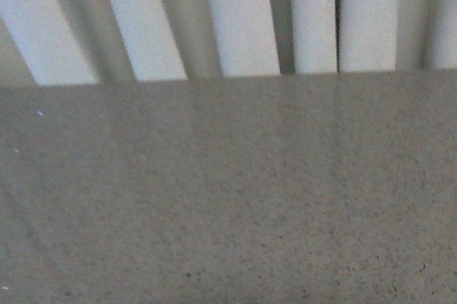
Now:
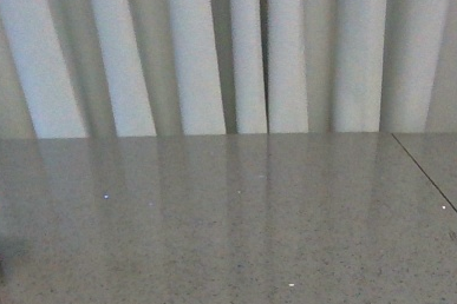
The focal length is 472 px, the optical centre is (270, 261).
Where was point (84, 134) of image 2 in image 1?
[94, 81]
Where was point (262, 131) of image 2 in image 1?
[330, 69]
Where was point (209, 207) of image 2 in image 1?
[261, 271]
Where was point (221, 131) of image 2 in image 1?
[273, 71]
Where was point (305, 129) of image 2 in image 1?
[390, 65]
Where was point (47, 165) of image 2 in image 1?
[50, 158]
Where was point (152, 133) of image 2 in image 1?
[182, 77]
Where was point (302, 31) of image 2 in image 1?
out of view
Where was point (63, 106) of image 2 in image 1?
[61, 47]
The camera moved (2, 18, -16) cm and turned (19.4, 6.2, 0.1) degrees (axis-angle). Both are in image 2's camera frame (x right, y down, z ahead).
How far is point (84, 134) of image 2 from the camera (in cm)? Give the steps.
Same point in image 1: (94, 81)
Lens distortion: small
With the camera's turn undone = (94, 81) rotated by (-19.4, -6.2, -0.1) degrees = (47, 245)
Disparity in y = 245 - 134 = 111 px
Pixels from centre = 245 - 261 = -16 px
Depth = (focal length × move down - pixels from centre × move ahead) / disparity = (472 × 18 - (-16) × (-16)) / 111 = (8496 - 256) / 111 = 8240 / 111 = 74.2 cm
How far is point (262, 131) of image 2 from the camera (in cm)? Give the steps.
Same point in image 1: (330, 69)
Lens distortion: small
With the camera's turn undone = (330, 69) rotated by (-19.4, -6.2, -0.1) degrees = (276, 239)
Disparity in y = 239 - 131 = 108 px
Pixels from centre = 239 - 261 = -22 px
Depth = (focal length × move down - pixels from centre × move ahead) / disparity = (472 × 18 - (-22) × (-16)) / 108 = (8496 - 352) / 108 = 8144 / 108 = 75.4 cm
